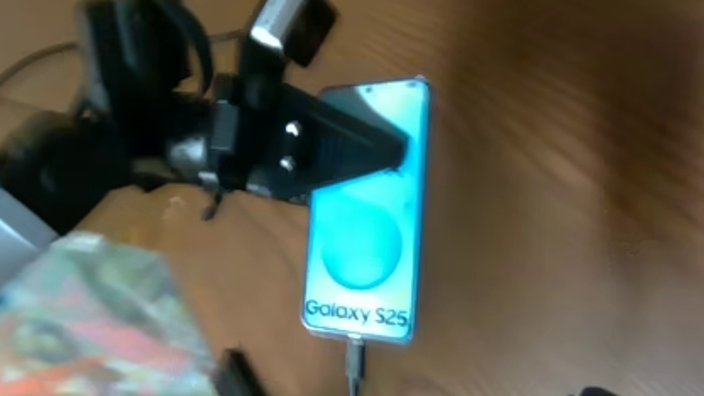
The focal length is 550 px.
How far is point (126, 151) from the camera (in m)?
0.348
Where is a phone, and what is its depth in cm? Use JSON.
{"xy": [359, 300], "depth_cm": 30.2}
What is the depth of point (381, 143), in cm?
29.4
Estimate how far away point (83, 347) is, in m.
1.125
